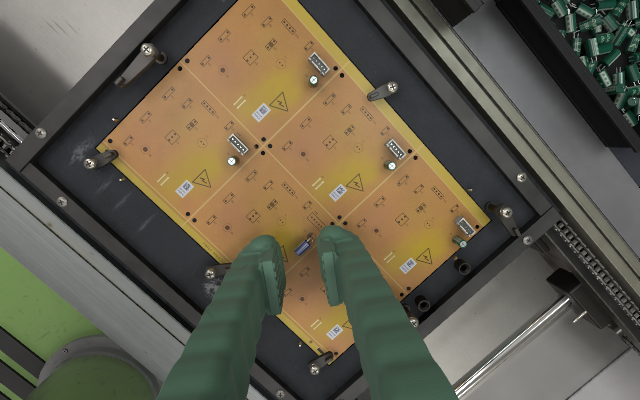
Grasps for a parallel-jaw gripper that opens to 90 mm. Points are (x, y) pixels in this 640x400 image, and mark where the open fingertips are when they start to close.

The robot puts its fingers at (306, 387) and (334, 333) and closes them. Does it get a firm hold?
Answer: Yes

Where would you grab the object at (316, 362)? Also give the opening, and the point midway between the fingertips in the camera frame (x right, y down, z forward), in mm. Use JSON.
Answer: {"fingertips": [[310, 388], [328, 331]], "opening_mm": 50, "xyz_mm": [0, 126, 275]}

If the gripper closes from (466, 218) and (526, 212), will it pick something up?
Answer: Yes

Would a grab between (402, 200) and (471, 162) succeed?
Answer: No

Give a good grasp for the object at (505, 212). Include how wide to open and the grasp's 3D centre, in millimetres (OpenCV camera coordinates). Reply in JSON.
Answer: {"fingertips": [[480, 228], [515, 203]], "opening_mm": 31, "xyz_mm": [131, 12, 258]}

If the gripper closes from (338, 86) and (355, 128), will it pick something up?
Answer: No

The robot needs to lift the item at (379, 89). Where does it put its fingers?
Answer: [[373, 71], [389, 113]]

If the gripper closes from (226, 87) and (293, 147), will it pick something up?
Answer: No

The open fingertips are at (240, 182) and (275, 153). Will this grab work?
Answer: No

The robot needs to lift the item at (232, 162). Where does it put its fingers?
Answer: [[229, 118], [239, 180]]

